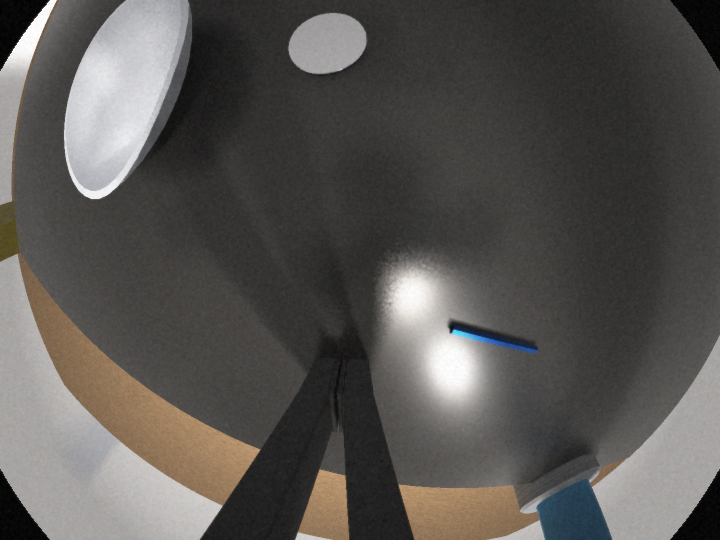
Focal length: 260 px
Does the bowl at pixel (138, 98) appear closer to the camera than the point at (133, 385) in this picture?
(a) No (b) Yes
b
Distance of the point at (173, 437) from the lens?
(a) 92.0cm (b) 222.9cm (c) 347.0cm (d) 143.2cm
d
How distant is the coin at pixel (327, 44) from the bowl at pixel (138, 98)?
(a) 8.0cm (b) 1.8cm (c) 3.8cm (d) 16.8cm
a
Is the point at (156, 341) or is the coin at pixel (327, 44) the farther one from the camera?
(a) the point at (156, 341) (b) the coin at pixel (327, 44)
a
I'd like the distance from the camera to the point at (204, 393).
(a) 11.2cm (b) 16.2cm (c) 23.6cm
a
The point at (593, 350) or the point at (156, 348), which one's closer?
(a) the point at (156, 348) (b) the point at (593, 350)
b
